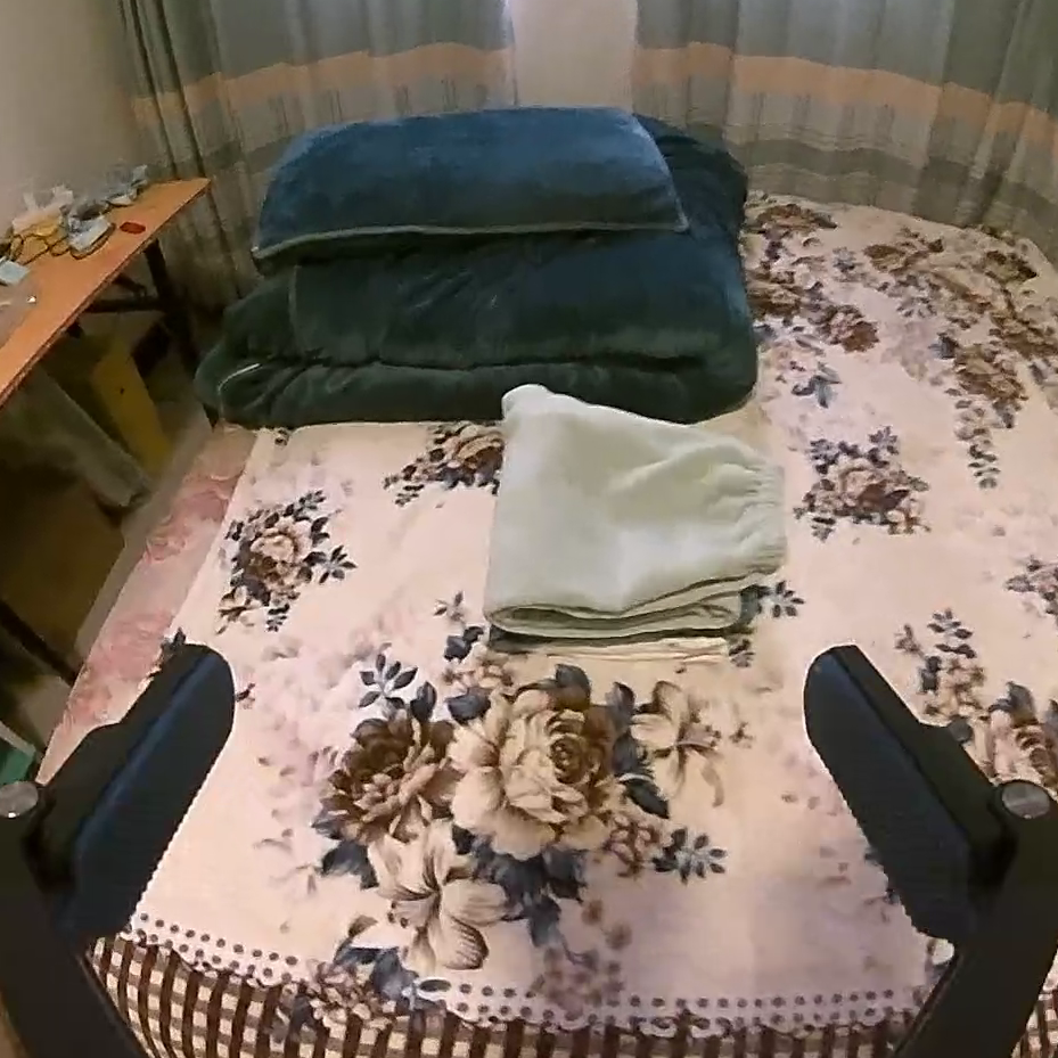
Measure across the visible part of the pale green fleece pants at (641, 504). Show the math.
True size ~ 21.8 cm
Edges: (629, 638), (650, 419)
Size in the image = sqrt((650 - 629)**2 + (638 - 419)**2) = 220 px
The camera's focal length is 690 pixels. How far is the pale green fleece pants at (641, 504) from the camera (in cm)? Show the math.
Depth = focal length * true size / size in the image = 690 * 21.8 / 220 = 68.4 cm
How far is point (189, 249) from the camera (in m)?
1.980
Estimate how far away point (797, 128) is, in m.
1.559
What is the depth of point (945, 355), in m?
1.083
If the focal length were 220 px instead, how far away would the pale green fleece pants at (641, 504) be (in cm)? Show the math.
Depth = focal length * true size / size in the image = 220 * 21.8 / 220 = 21.8 cm
